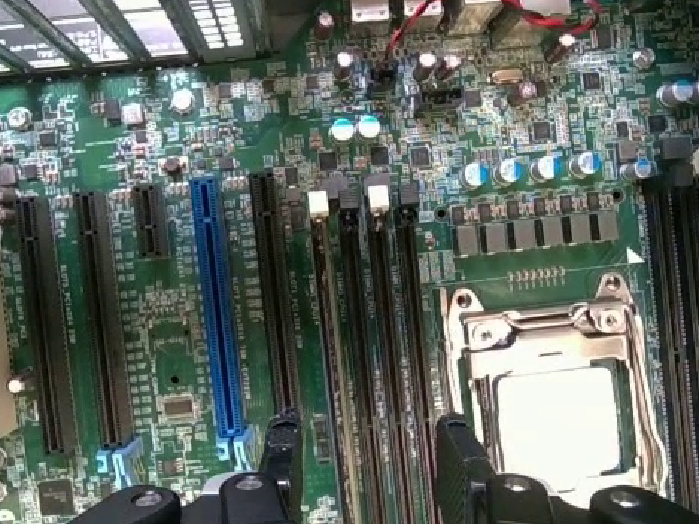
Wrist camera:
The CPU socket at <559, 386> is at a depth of 21.2 cm.
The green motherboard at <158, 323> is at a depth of 20.8 cm.
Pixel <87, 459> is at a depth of 20.5 cm.
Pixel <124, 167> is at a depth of 20.7 cm.
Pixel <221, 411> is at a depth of 20.1 cm.
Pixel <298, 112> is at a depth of 21.2 cm.
